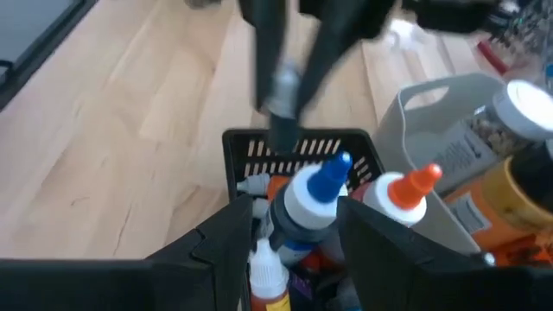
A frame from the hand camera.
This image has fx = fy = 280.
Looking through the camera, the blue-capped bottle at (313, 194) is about 12.2 cm away.
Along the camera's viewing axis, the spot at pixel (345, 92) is 32.5 cm out.
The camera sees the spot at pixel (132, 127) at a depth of 23.7 cm.
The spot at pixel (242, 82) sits 29.7 cm from the camera.
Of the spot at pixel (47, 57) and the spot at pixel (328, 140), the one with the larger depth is the spot at pixel (47, 57).
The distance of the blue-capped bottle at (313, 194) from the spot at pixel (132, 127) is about 18.4 cm.
